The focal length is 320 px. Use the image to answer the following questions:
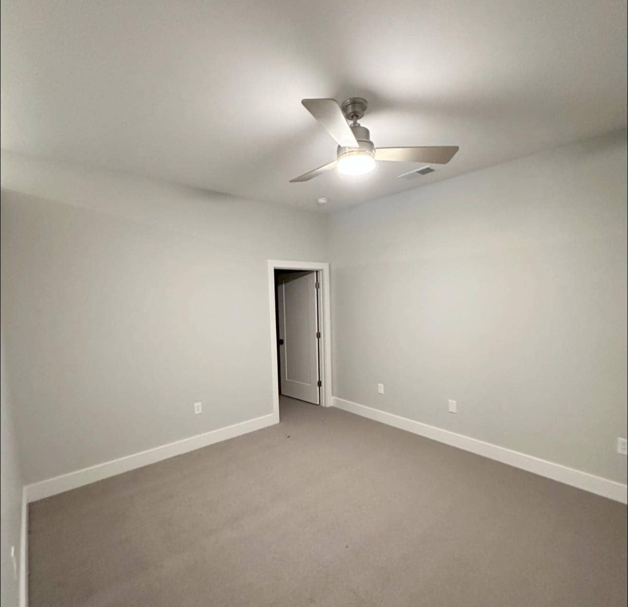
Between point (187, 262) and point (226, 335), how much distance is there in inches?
33.5

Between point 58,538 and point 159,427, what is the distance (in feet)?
3.46

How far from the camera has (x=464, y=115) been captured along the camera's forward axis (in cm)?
198

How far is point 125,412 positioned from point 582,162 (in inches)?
164

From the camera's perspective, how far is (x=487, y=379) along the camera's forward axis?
9.64 feet

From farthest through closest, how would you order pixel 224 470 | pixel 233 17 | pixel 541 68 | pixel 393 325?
1. pixel 393 325
2. pixel 224 470
3. pixel 541 68
4. pixel 233 17

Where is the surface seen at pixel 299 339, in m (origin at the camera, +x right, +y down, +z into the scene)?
(-0.22, 0.53, 4.73)

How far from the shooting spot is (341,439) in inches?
134

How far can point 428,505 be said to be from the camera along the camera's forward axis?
7.55 feet

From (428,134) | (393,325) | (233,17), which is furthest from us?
(393,325)

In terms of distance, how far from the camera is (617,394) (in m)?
2.27

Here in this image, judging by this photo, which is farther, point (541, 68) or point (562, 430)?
point (562, 430)

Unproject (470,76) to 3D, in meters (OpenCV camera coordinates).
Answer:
(0.79, -1.14, 1.63)

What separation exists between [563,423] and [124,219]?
398 cm

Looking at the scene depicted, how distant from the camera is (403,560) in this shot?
1.83 metres

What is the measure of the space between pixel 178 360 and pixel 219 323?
0.54 meters

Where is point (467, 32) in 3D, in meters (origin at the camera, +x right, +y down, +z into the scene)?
(0.65, -1.14, 1.37)

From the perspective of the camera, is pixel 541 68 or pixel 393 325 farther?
pixel 393 325

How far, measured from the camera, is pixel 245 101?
1789 millimetres

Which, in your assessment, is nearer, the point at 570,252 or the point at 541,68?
the point at 541,68

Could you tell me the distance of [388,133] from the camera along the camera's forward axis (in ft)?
7.23

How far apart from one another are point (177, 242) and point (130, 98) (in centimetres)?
152

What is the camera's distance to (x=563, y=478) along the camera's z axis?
2.53 metres
